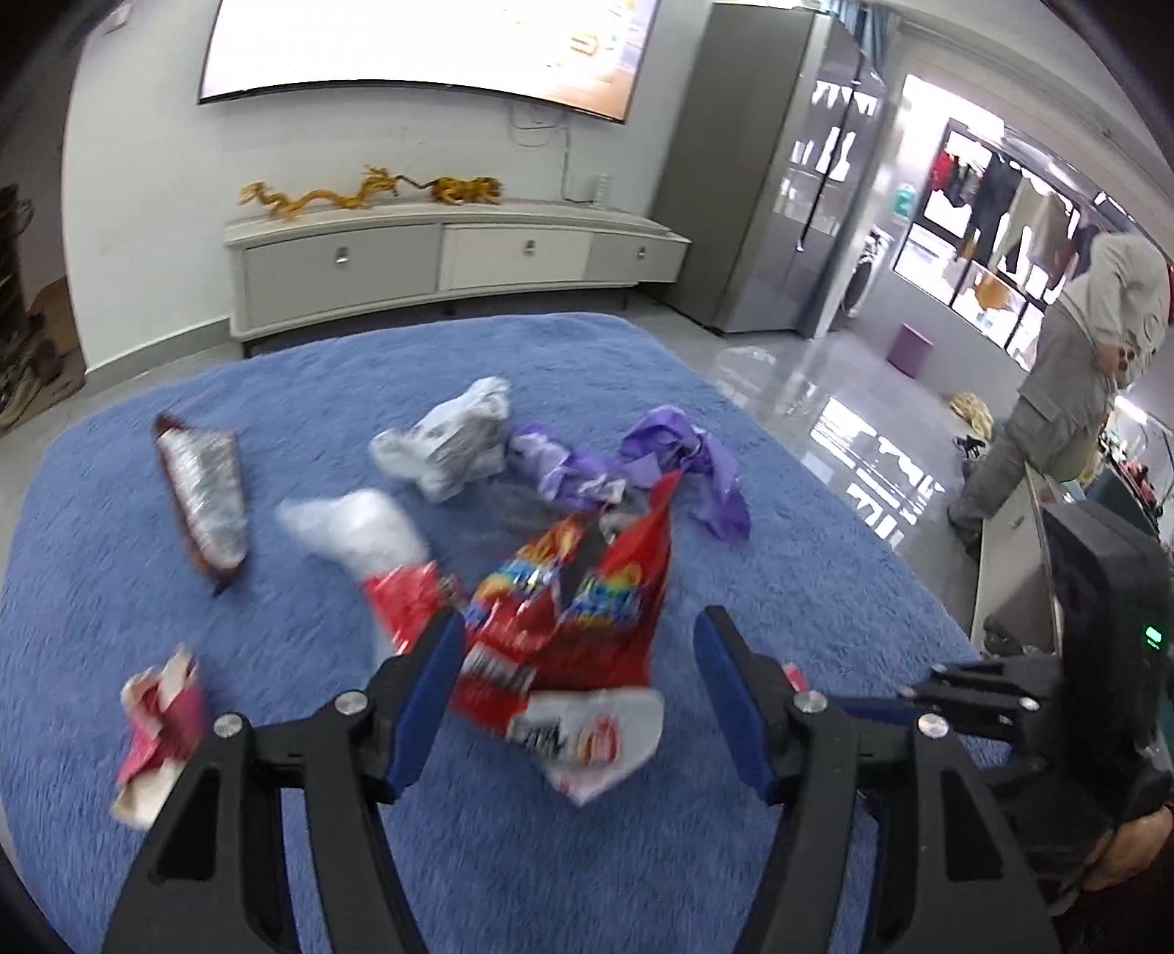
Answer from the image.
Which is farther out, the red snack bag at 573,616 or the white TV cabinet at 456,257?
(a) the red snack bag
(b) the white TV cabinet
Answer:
b
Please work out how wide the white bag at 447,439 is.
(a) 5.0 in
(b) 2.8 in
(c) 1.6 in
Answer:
c
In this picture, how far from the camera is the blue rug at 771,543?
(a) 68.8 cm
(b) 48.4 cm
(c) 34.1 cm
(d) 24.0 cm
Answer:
d
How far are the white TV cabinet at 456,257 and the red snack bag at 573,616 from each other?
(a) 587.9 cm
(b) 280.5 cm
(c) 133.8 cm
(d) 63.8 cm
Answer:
c
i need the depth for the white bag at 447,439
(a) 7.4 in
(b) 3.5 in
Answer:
a
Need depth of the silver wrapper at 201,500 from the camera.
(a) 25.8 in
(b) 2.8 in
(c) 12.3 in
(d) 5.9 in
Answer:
d
